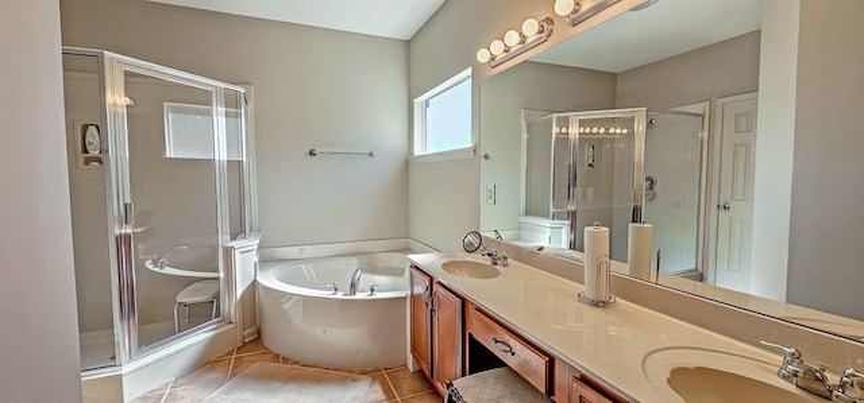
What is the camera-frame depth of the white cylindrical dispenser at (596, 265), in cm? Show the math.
Edges: (591, 225), (597, 305)
Real size parallel to the image plane ≈ 30.4 cm
Size in pixels = √((597 - 591)² + (305 - 225)²) = 80 px
Focal length ≈ 370 px
Depth = focal length · real size / size in pixels = 370 · 30.4 / 80 = 140.6 cm
